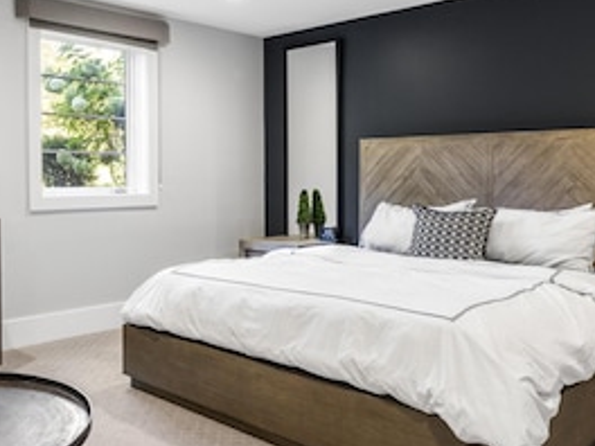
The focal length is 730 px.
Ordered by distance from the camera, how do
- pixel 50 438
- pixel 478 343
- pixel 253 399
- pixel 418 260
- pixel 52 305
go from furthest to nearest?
pixel 52 305
pixel 418 260
pixel 253 399
pixel 478 343
pixel 50 438

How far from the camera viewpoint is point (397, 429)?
103 inches

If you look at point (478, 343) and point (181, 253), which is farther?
point (181, 253)

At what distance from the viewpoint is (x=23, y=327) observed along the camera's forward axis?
16.1 ft

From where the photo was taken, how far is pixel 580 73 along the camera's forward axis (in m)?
4.77

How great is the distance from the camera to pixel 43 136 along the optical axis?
17.3 ft

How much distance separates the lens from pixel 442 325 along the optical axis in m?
2.60

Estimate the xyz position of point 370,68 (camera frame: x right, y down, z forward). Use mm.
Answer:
(552, -1178, 5845)

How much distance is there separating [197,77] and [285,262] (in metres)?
2.57

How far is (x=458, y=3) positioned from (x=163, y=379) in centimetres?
335

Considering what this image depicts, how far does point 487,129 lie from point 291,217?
1946mm

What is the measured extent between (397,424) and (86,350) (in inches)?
112

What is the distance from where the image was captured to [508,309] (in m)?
2.85

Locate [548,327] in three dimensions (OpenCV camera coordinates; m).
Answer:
(0.97, 0.41, 2.88)

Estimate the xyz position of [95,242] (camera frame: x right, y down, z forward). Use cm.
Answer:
(-152, 15, 541)

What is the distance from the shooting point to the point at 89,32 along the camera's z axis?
528 centimetres

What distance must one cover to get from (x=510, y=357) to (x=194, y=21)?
4294 mm

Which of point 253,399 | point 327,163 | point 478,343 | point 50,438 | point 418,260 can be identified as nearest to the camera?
point 50,438

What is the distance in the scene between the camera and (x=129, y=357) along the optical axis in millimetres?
3913

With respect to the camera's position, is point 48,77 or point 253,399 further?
point 48,77

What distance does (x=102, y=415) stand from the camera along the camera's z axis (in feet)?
11.5

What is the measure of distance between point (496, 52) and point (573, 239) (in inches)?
62.7
